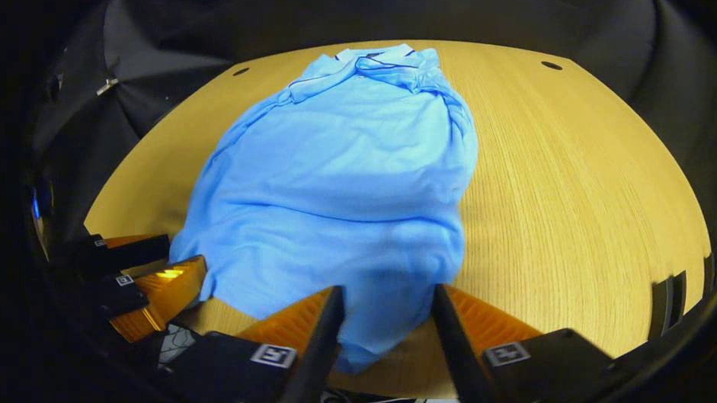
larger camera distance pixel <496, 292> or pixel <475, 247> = pixel <475, 247>
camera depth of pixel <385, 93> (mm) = 303
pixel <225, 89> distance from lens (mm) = 492
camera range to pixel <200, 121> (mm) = 390
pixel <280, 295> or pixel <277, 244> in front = pixel <280, 295>
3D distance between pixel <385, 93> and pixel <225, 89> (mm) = 452
